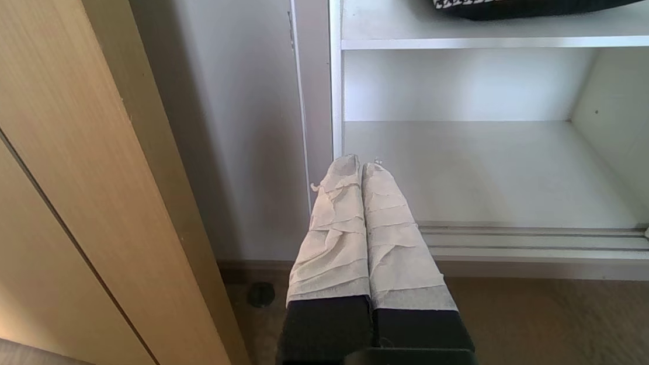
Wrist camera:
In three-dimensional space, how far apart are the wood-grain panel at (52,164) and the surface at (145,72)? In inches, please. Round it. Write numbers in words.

six inches

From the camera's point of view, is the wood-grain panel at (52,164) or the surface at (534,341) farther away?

the surface at (534,341)

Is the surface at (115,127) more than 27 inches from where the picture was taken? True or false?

false

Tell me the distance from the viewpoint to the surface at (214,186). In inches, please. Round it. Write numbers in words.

twenty-nine inches

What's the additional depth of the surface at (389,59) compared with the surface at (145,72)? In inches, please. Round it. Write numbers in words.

thirty-four inches

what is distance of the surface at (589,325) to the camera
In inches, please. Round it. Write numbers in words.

thirty-two inches

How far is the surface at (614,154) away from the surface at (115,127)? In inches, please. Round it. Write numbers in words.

forty-eight inches

